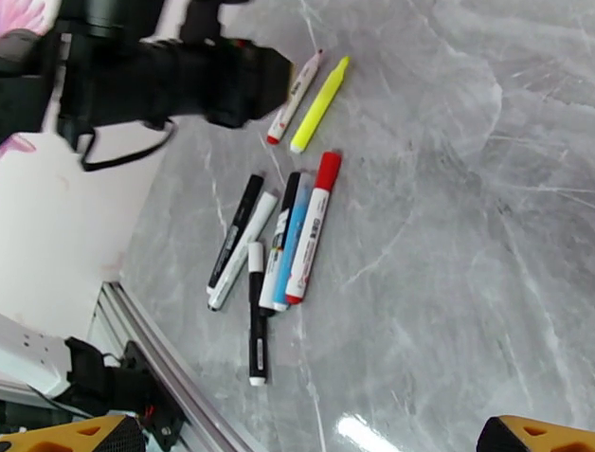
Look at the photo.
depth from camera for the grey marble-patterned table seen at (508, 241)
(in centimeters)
About 25.0 cm.
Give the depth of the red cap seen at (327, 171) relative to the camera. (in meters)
Depth: 0.373 m.
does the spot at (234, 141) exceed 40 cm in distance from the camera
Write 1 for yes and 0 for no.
1
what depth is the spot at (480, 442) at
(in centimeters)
Its depth is about 8.7 cm.
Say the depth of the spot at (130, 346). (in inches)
I'd say 21.9 in.
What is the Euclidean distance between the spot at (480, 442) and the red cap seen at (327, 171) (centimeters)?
~30.7 cm
